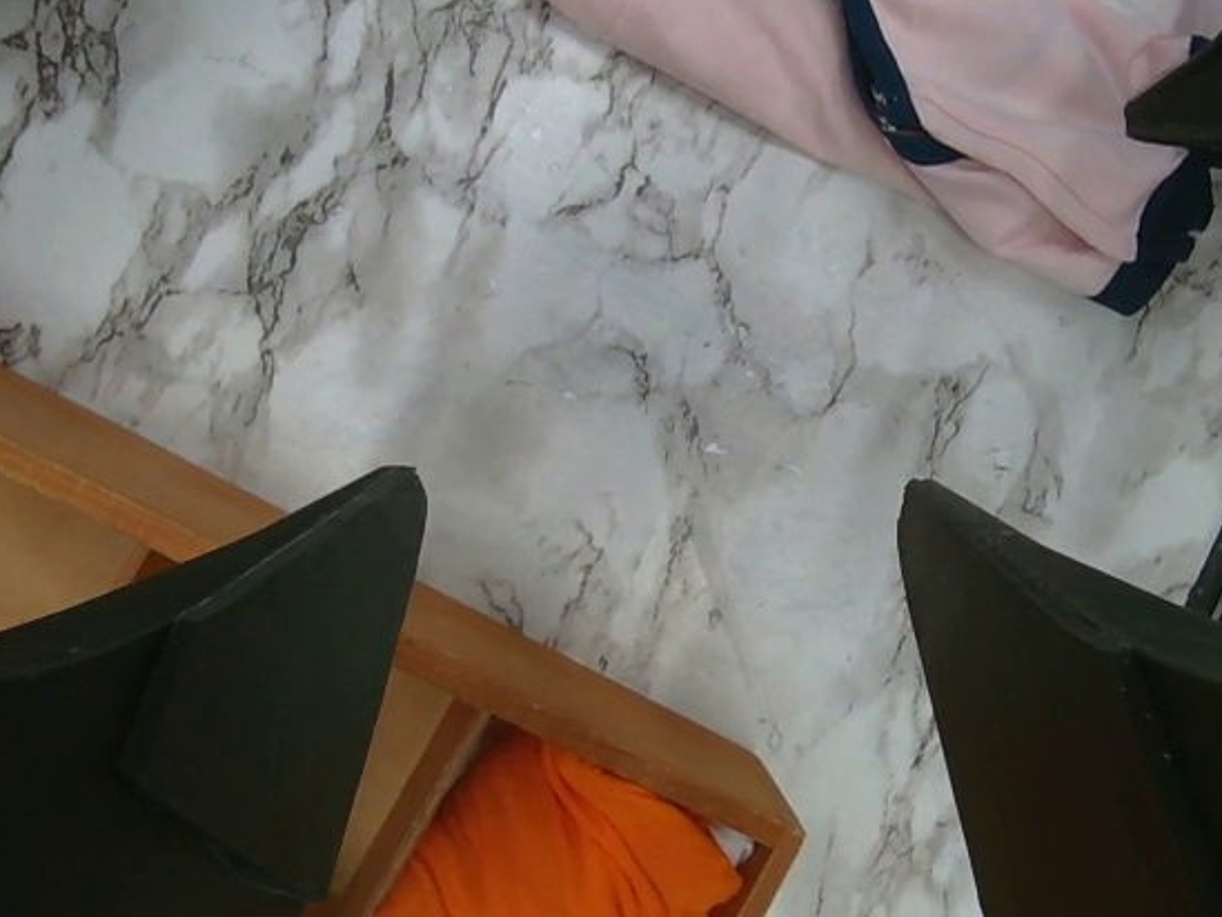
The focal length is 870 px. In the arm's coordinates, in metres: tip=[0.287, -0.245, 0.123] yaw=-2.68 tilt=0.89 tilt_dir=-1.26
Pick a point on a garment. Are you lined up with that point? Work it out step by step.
Garment: pixel (541, 833)
Where the gripper would land if it went straight down: (600, 459)
Gap right in the image ~ -0.018 m
Gap up in the image ~ -0.089 m
Image right, in the arm's axes = (cos(yaw), sin(yaw)) = (cos(-2.68), sin(-2.68)) = (-0.895, -0.445)
Image up, in the arm's axes = (-sin(yaw), cos(yaw)) = (0.445, -0.895)
Move = gap right * image right + gap up * image up = -0.018 * (-0.895, -0.445) + (-0.089) * (0.445, -0.895) = (-0.023, 0.088) m
New position = tip + move = (0.287, -0.245) + (-0.023, 0.088) = (0.264, -0.157) m
Length of the move = sqrt((-0.023)**2 + 0.088**2) = 0.091 m
Lined up (within 0.02 m)? 0.091 >= 0.02, so no
